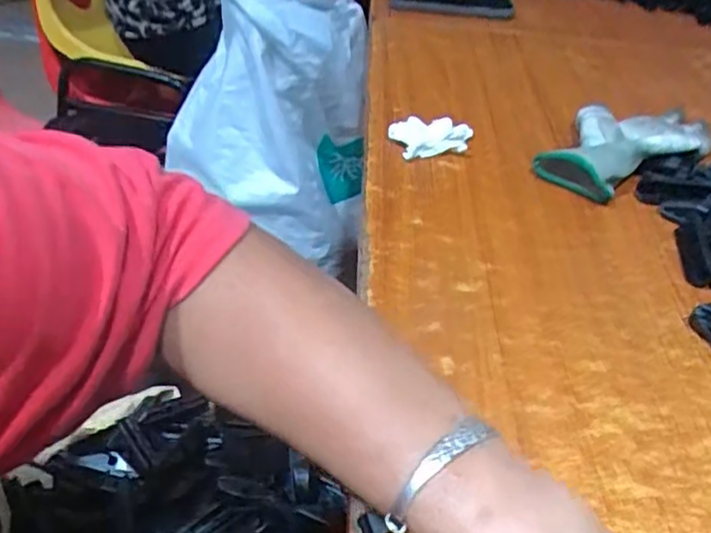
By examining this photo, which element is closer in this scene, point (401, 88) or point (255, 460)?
point (401, 88)

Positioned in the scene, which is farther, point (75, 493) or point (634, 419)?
point (75, 493)

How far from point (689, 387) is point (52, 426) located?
35.8 centimetres

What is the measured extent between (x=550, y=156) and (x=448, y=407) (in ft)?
1.248

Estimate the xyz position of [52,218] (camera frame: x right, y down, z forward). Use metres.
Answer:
(-0.106, -0.017, 0.221)

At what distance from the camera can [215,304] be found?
265 millimetres

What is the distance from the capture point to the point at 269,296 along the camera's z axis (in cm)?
27.1

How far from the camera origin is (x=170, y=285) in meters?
0.265

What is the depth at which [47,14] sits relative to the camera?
1.101 meters

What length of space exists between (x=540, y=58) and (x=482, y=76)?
0.114 meters

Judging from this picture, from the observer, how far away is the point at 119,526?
0.669 m

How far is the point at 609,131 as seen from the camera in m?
0.606

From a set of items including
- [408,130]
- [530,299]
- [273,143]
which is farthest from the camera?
[273,143]

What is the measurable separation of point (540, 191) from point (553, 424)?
0.835 feet

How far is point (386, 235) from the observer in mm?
488

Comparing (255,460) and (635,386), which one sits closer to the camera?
(635,386)

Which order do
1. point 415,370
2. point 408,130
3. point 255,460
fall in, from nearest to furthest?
point 415,370
point 408,130
point 255,460

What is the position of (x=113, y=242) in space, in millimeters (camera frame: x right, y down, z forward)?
(-95, -9, 249)

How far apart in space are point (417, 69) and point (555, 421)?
0.447m

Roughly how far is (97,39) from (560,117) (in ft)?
2.938

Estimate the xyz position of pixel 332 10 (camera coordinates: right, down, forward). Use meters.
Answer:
(-0.037, -0.401, 1.010)

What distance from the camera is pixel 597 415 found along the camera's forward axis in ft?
1.239

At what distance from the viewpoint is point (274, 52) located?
0.758 metres
